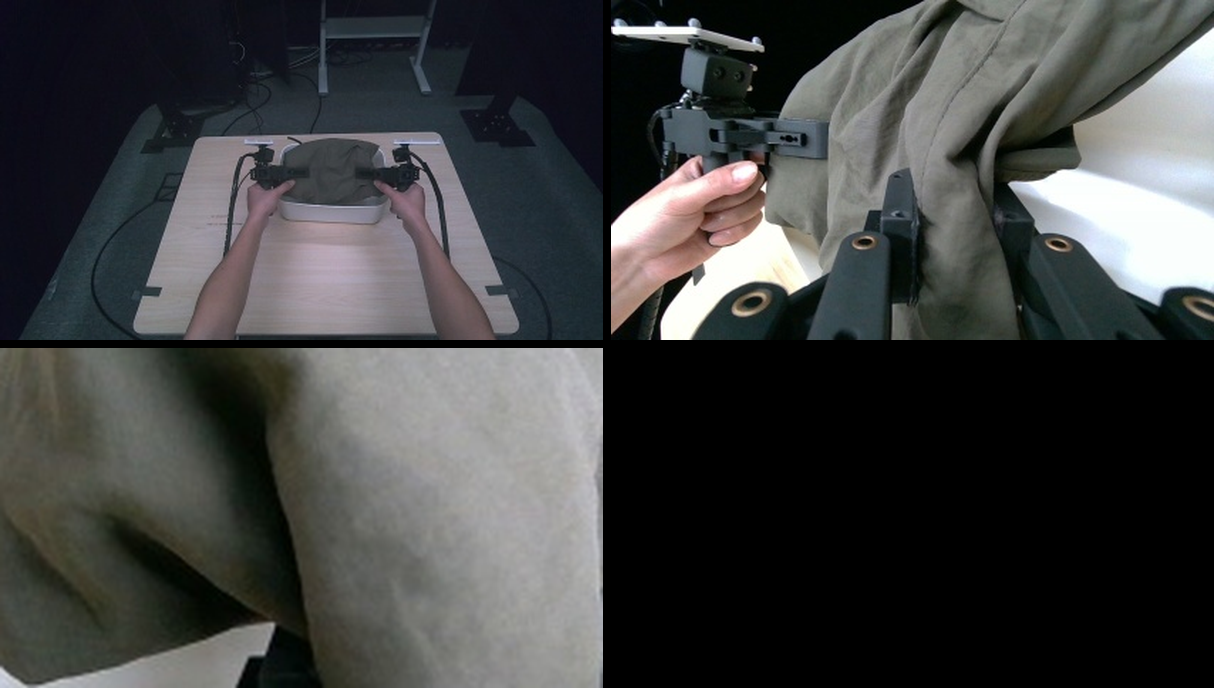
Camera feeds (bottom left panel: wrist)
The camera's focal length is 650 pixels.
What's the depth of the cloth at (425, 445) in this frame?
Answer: I'd estimate 6.5 centimeters.
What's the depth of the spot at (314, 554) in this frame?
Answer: I'd estimate 6.7 centimeters.
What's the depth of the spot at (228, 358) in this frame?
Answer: I'd estimate 7.2 centimeters.
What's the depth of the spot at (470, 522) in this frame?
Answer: I'd estimate 6.4 centimeters.
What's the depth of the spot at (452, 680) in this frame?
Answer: I'd estimate 6.3 centimeters.
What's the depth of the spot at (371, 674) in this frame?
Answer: I'd estimate 6.5 centimeters.
